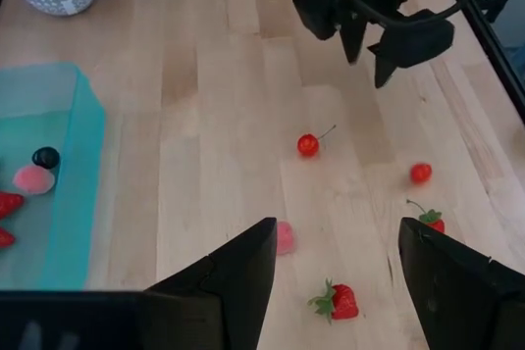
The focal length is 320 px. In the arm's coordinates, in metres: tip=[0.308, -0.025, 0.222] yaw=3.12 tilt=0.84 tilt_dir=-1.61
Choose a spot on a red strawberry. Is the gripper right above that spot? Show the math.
Red strawberry: at (8, 201)
Going straight down, the gripper lands at: (316, 306)
Gap right in the picture ≈ -0.324 m
Gap up in the picture ≈ 0.097 m
Picture right, in the arm's axes = (cos(yaw), sin(yaw)) = (cos(3.12), sin(3.12)) = (-1.000, 0.022)
Picture up, in the arm's axes = (-sin(yaw), cos(yaw)) = (-0.022, -1.000)
Move = gap right · picture right + gap up · picture up = -0.324 · (-1.000, 0.022) + 0.097 · (-0.022, -1.000) = (0.322, -0.104) m
New position = tip + move = (0.308, -0.025) + (0.322, -0.104) = (0.630, -0.129) m
Distance to move = √(0.322² + (-0.104)²) = 0.338 m
Lined up (within 0.02 m)? 0.338 ≥ 0.02, so no
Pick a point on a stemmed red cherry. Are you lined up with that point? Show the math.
Stemmed red cherry: at (309, 140)
Going straight down, the gripper lands at: (316, 306)
Gap right in the picture ≈ -0.008 m
Gap up in the picture ≈ 0.180 m
Picture right, in the arm's axes = (cos(yaw), sin(yaw)) = (cos(3.12), sin(3.12)) = (-1.000, 0.022)
Picture up, in the arm's axes = (-sin(yaw), cos(yaw)) = (-0.022, -1.000)
Move = gap right · picture right + gap up · picture up = -0.008 · (-1.000, 0.022) + 0.180 · (-0.022, -1.000) = (0.004, -0.180) m
New position = tip + move = (0.308, -0.025) + (0.004, -0.180) = (0.312, -0.205) m
Distance to move = √(0.004² + (-0.180)²) = 0.180 m
Lined up (within 0.02 m)? 0.180 ≥ 0.02, so no
